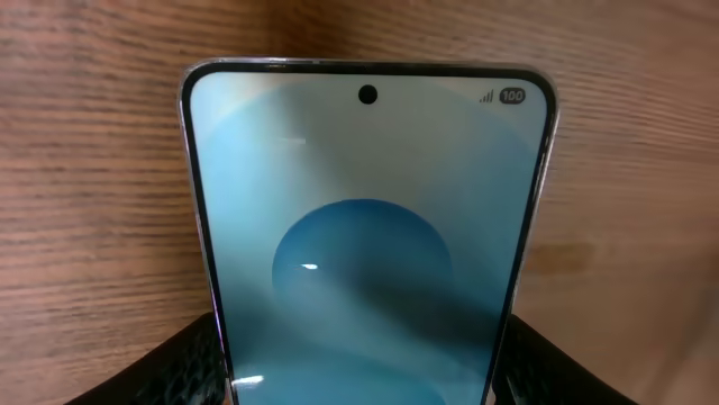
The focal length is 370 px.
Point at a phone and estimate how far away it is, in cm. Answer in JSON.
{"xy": [367, 162], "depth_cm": 6.9}
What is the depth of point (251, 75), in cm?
6.4
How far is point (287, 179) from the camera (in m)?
0.070
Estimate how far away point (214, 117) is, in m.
0.066
